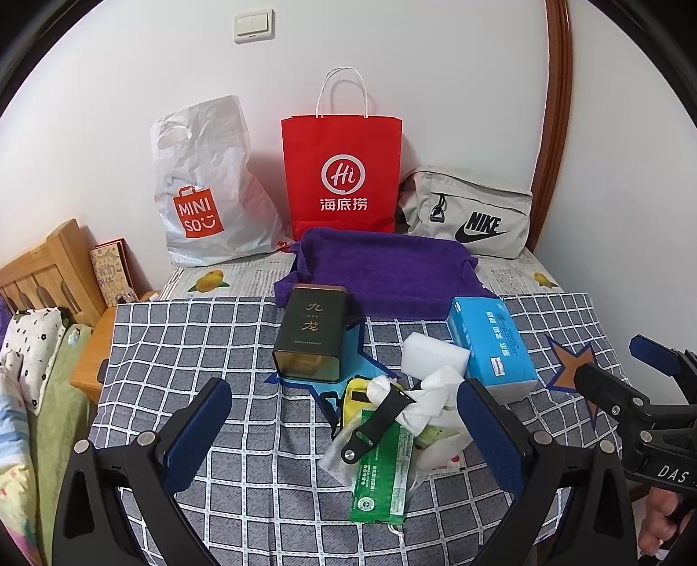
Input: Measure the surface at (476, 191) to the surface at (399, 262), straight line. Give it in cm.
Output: roughly 25.0 cm
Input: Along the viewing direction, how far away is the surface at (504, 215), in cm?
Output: roughly 54.8 cm
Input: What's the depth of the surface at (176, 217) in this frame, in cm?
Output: roughly 43.2 cm
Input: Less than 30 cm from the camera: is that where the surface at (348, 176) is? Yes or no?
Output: no
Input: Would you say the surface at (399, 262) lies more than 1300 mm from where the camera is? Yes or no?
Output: no
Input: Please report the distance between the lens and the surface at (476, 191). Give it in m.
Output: roughly 0.541 m
